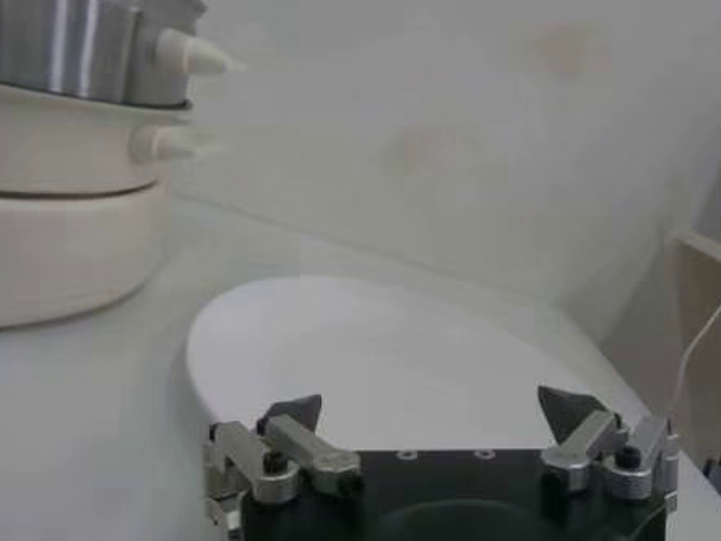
Pixel (54, 475) further away than pixel (471, 377)?

No.

Pixel (4, 140) further away than pixel (114, 229)?

No.

The plate at (374, 359) further away than pixel (648, 148)?

No.

Pixel (30, 276) further away than pixel (695, 312)?

No.

Can you estimate how far the plate at (374, 359) is from pixel (30, 276)? Use inches. Reply in plain English.

I'd say 9.4 in.

